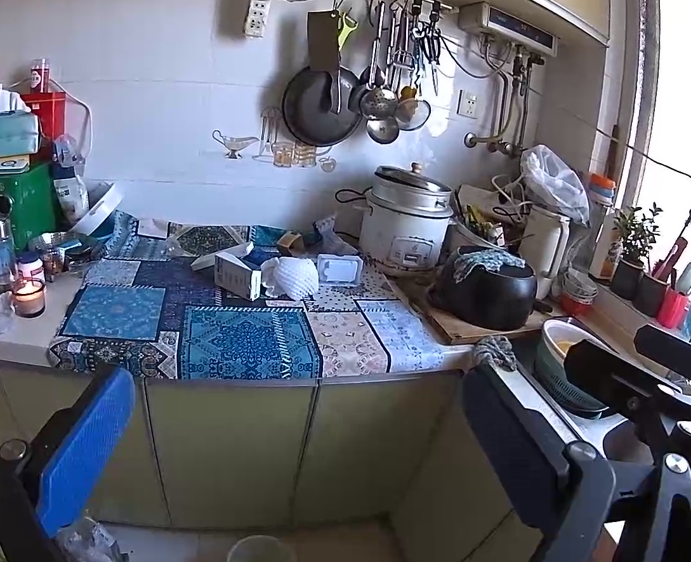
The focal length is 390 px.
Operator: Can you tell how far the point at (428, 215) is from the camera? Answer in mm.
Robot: ~967mm
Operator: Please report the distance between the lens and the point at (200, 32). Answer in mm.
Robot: ~821mm
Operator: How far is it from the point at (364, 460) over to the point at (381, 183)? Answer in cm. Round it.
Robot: ~70cm
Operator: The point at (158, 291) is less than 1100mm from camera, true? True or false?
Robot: True
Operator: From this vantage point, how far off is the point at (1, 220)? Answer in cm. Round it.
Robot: ~52cm
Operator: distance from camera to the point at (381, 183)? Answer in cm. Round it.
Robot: ~99cm
